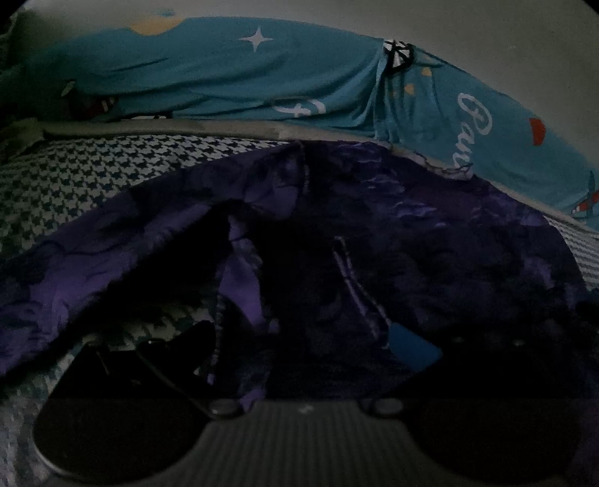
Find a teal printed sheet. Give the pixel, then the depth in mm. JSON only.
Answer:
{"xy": [225, 82], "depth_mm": 324}

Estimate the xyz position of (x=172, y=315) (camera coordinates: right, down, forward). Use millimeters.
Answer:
(-91, 37, 175)

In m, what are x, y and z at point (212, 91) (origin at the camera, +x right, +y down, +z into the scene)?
(-0.132, -0.238, 0.329)

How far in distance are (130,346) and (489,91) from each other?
0.571 metres

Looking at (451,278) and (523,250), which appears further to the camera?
(523,250)

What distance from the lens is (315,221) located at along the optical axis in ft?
0.782

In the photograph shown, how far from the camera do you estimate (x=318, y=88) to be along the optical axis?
1.095ft

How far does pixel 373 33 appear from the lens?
339mm

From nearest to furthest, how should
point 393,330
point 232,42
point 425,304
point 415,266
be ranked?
point 393,330
point 425,304
point 415,266
point 232,42

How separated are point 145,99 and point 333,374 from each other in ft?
1.431

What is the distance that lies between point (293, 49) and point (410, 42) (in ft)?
0.693

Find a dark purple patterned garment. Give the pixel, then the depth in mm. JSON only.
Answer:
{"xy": [431, 232], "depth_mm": 252}

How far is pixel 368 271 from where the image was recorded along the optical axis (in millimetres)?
207

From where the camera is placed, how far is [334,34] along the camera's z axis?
302 millimetres

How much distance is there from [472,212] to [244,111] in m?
0.330

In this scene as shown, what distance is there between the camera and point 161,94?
32.1 centimetres

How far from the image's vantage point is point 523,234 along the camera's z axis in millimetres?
281

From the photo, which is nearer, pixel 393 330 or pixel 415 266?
pixel 393 330

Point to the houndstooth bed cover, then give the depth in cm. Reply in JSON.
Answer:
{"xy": [94, 176], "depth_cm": 24.6}

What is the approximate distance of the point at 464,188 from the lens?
0.320 m
